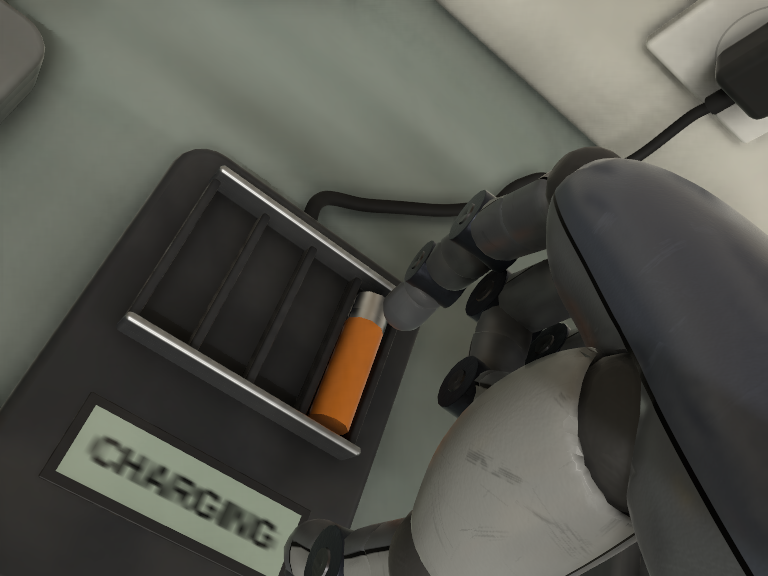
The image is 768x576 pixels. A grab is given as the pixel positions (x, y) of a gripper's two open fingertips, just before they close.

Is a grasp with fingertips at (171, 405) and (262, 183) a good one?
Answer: Yes

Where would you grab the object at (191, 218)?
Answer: [[220, 431], [322, 222]]

